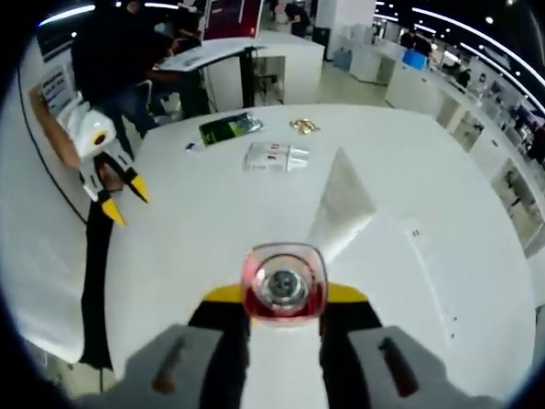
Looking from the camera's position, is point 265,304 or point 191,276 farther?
point 191,276

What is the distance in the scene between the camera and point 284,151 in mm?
367

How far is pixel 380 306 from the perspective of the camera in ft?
0.728

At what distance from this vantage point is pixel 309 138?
43.9cm

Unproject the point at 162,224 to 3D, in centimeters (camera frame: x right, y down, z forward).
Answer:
(-19.9, 3.7, 30.5)

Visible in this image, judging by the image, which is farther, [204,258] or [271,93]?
[271,93]

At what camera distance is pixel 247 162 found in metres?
0.360

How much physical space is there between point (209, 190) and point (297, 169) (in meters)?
0.177

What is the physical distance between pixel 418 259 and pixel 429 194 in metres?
0.183

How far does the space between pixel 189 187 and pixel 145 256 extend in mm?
158

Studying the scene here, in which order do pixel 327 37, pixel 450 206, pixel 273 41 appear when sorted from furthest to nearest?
pixel 327 37, pixel 273 41, pixel 450 206

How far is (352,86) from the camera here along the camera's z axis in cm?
252.3

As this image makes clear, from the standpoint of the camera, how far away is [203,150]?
0.415 meters

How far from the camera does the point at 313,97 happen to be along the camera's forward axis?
6.314 ft

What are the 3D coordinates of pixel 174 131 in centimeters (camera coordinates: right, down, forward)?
(-28.7, -20.7, 47.5)

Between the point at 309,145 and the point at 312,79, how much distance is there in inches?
70.98

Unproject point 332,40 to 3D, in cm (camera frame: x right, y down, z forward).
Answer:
(126.9, -361.6, 292.9)

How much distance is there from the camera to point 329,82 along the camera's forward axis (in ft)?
8.335

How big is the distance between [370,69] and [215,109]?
2.921m

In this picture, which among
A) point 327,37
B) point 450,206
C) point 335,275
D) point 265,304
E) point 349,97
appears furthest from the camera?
point 327,37

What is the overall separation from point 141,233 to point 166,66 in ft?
1.704

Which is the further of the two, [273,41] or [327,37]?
[327,37]

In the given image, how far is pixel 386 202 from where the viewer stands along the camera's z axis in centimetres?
32.8
